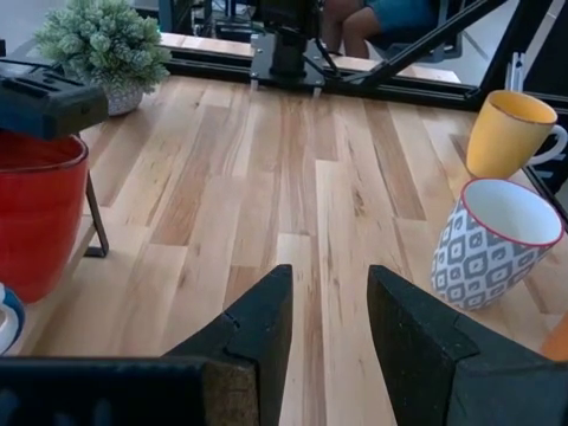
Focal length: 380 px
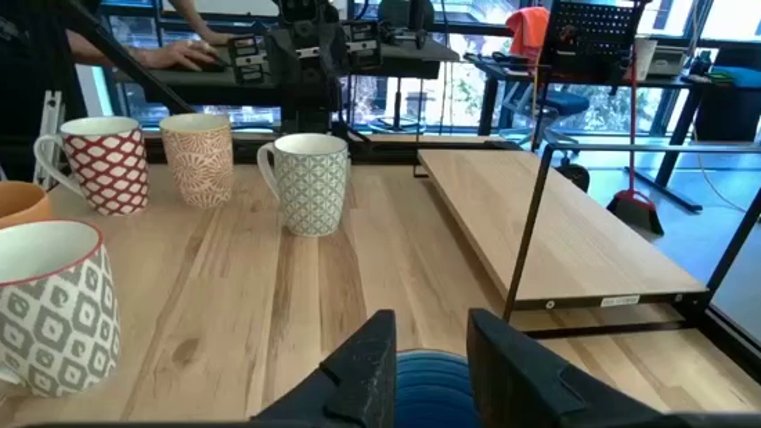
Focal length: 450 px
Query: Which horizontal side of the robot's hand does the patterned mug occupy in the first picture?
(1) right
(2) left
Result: (1) right
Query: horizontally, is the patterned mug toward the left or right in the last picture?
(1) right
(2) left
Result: (2) left
